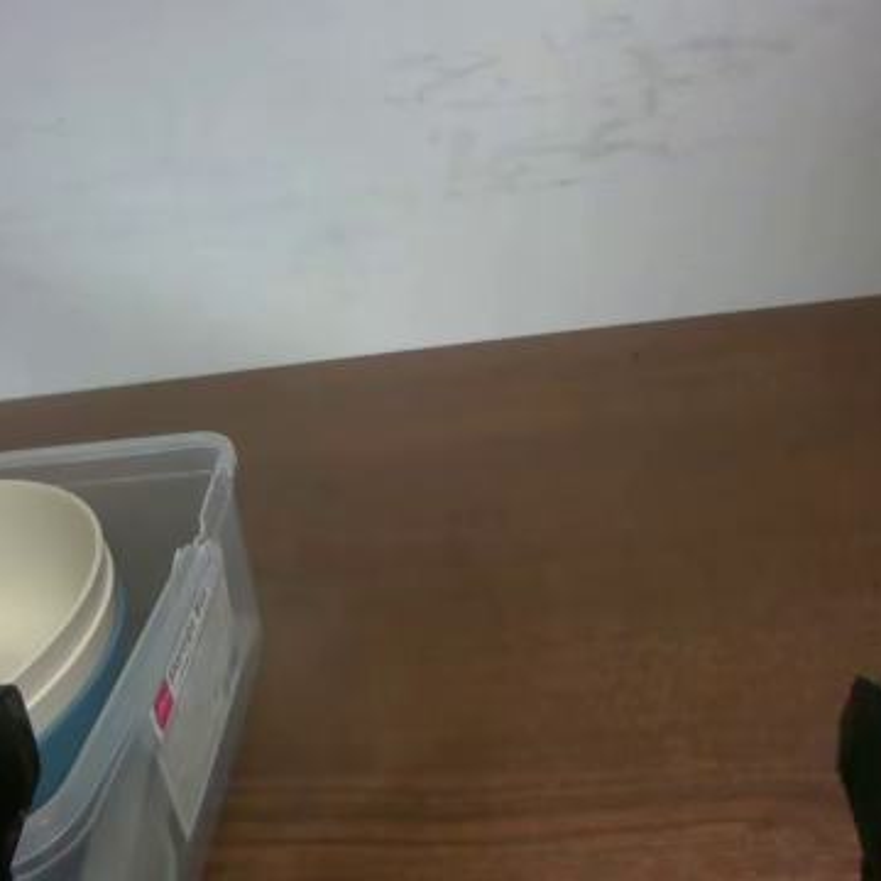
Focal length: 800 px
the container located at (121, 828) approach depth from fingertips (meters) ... 0.075
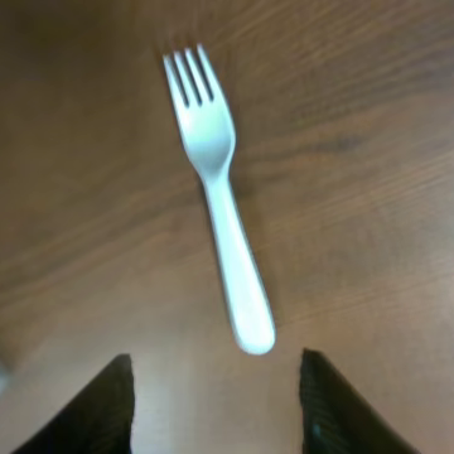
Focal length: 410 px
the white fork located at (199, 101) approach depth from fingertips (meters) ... 0.133
